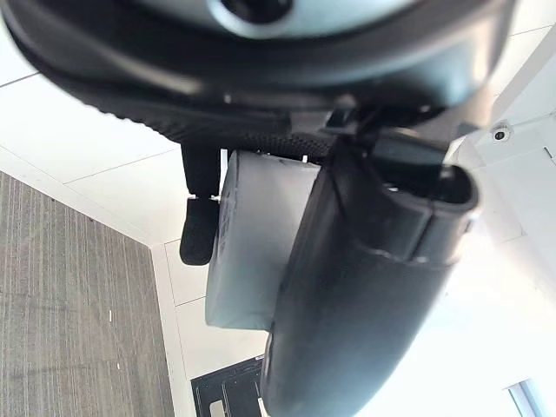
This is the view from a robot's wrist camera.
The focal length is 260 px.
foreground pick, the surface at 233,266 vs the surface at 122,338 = surface at 233,266
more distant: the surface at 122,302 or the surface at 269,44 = surface at 122,302
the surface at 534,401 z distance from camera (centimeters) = 143
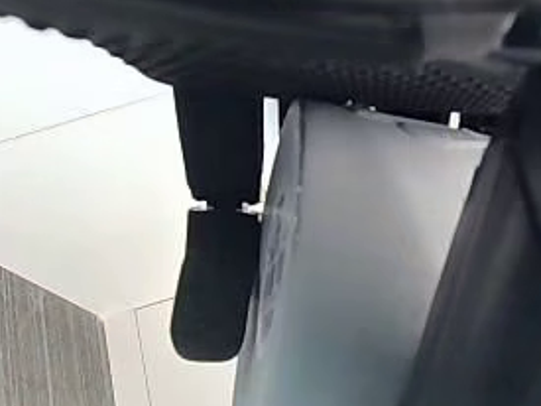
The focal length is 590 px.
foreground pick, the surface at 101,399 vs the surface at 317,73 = surface at 317,73
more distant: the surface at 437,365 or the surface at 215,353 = surface at 215,353
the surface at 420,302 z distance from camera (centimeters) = 8
